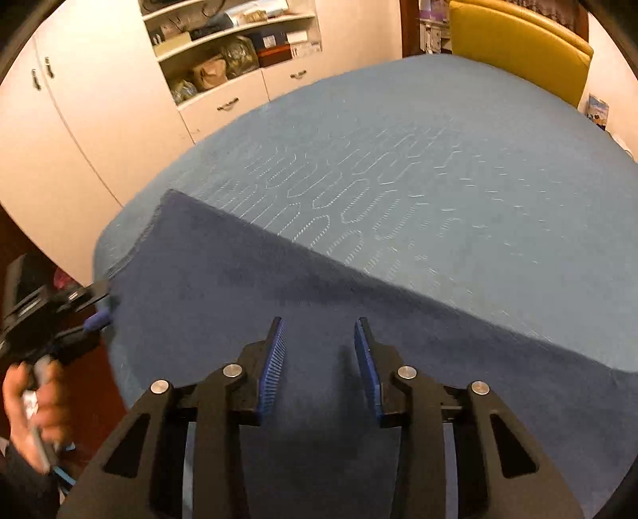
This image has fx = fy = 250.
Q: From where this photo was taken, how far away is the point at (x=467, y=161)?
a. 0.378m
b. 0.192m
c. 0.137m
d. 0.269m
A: d.
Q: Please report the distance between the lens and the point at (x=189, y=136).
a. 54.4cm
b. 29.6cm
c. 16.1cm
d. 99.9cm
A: d.
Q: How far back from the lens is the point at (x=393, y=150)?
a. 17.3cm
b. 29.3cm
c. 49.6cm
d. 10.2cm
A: b.
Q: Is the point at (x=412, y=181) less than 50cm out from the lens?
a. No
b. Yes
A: b.
